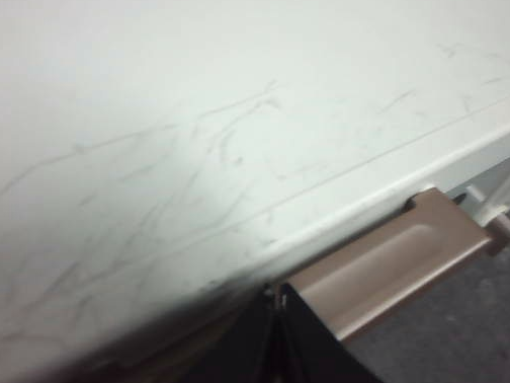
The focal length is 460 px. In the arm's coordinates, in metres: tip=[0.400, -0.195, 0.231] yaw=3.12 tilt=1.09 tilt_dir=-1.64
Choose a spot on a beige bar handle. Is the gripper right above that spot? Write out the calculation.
Beige bar handle: pixel (392, 273)
Spot straight below the gripper: (281, 298)
Offset right in the picture ≈ 0.035 m
Offset up in the picture ≈ 0.014 m
Picture right, in the arm's axes = (cos(yaw), sin(yaw)) = (cos(3.12), sin(3.12)) = (-1.000, 0.022)
Picture up, in the arm's axes = (-sin(yaw), cos(yaw)) = (-0.022, -1.000)
Move = offset right × picture right + offset up × picture up = 0.035 × (-1.000, 0.022) + 0.014 × (-0.022, -1.000) = (-0.035, -0.013) m
Goal = tip + move = (0.400, -0.195) + (-0.035, -0.013) = (0.365, -0.208) m
Distance to move = √((-0.035)² + (-0.013)²) = 0.037 m
Lined up (within 0.02 m)? 0.037 ≥ 0.02, so no
